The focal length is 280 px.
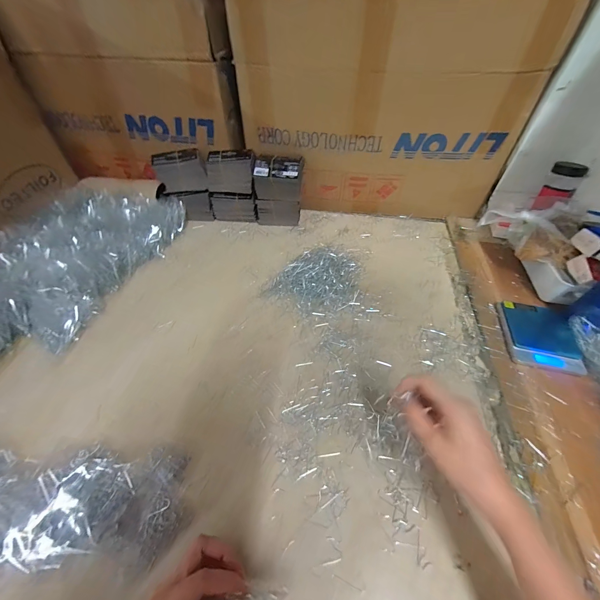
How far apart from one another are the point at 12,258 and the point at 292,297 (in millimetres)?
537

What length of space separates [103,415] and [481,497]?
456mm

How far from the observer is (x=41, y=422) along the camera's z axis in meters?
0.39

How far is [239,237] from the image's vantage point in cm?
66.0

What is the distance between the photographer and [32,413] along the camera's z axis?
40.5 cm

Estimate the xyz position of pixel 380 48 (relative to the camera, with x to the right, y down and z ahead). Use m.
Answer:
(0.135, -0.420, 0.462)

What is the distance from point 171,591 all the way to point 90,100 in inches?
34.29

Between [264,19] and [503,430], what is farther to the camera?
[264,19]

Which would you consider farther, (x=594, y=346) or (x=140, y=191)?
(x=140, y=191)

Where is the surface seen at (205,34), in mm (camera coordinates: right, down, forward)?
(-170, -479, 499)

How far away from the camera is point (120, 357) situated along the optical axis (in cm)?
46.1

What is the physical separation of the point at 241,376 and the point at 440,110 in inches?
24.01

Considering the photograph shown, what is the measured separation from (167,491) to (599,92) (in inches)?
36.91

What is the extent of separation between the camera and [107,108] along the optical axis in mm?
640

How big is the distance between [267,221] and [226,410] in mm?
447

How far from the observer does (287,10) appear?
17.79 inches

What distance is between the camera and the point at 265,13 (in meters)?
0.46

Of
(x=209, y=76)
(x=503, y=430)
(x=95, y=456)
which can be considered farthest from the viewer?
(x=209, y=76)

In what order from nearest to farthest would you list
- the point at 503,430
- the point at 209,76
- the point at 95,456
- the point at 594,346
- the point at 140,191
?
the point at 95,456 → the point at 503,430 → the point at 594,346 → the point at 209,76 → the point at 140,191

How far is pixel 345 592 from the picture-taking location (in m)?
0.28

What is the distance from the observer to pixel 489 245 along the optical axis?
25.65 inches

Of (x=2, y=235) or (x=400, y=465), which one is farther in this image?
(x=2, y=235)

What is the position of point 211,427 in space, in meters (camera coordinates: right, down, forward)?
(-0.121, 0.175, 0.382)
